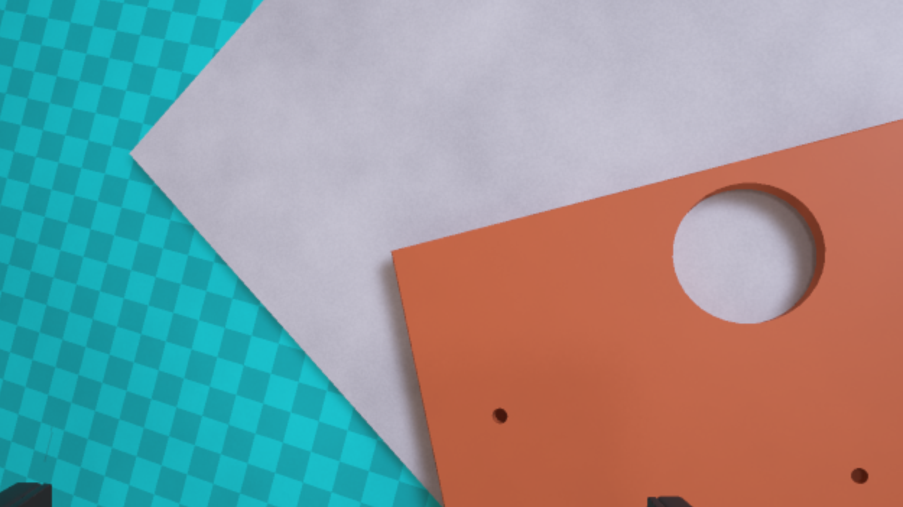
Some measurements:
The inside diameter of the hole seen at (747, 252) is 0.038 m.
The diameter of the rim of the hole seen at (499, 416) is 0.004 m.
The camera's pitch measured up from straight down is 14°.
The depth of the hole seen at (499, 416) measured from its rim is 0.006 m.
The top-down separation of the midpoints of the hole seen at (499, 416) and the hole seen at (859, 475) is 0.094 m.
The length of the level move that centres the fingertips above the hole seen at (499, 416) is 0.016 m.
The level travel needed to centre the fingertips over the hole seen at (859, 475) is 0.105 m.
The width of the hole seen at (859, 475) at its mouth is 0.004 m.
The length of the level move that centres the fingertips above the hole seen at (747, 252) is 0.098 m.
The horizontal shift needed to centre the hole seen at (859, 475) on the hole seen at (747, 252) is 0.064 m.
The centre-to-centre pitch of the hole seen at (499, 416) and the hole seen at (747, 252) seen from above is 0.081 m.
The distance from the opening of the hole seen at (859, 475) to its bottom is 0.004 m.
